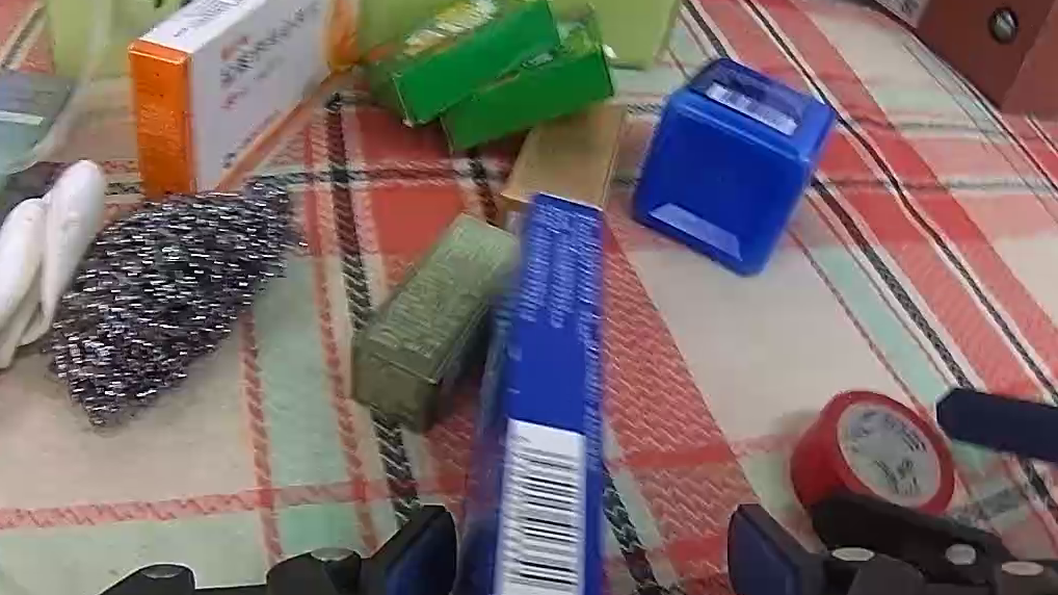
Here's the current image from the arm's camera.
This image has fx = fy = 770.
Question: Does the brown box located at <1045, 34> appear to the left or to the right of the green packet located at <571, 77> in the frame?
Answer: right

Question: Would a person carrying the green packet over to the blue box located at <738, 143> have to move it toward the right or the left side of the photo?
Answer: right

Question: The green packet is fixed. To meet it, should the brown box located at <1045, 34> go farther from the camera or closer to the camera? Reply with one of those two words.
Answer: closer

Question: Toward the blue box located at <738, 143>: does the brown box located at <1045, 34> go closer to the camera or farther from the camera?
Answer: closer

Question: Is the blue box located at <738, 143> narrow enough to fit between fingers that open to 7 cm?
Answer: Yep.

